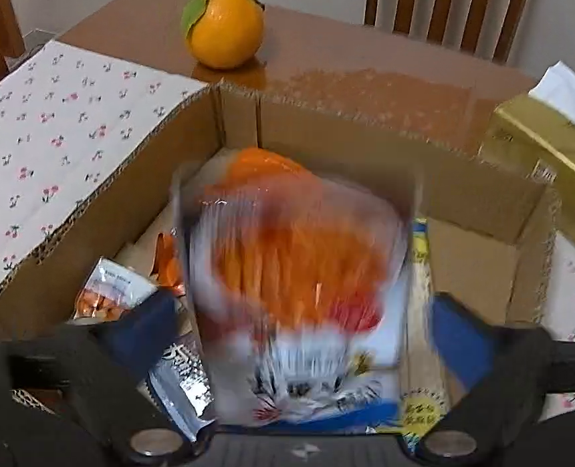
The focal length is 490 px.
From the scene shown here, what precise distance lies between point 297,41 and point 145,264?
1.053ft

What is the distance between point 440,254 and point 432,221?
0.030 meters

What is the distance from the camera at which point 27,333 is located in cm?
25.6

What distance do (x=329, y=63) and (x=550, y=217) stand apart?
301 mm

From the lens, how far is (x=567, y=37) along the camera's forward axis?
0.981 meters

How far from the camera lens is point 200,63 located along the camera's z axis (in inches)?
18.76

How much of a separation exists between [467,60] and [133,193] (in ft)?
1.276

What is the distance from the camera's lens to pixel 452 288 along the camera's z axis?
311 mm

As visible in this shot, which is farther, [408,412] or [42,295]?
[42,295]

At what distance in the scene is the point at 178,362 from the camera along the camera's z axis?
258 mm

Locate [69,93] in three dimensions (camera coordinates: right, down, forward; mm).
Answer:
(-225, -138, 460)

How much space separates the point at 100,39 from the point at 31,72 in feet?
0.303

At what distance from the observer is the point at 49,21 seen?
1782 millimetres

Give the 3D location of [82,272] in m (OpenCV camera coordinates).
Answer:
(-0.127, 0.026, 0.290)

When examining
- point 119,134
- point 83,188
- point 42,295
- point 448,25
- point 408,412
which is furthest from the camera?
point 448,25

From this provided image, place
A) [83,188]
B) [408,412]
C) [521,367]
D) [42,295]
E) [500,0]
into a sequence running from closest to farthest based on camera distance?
[521,367], [408,412], [42,295], [83,188], [500,0]

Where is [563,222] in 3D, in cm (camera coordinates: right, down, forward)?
(21.1, -0.4, 34.0)

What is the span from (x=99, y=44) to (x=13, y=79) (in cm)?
11.0

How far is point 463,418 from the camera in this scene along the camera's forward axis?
0.208 feet

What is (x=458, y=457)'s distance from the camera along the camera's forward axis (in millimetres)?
55

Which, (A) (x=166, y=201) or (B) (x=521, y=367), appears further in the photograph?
(A) (x=166, y=201)

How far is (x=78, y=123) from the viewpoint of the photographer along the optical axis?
1.406 feet

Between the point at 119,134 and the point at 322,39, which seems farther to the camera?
the point at 322,39
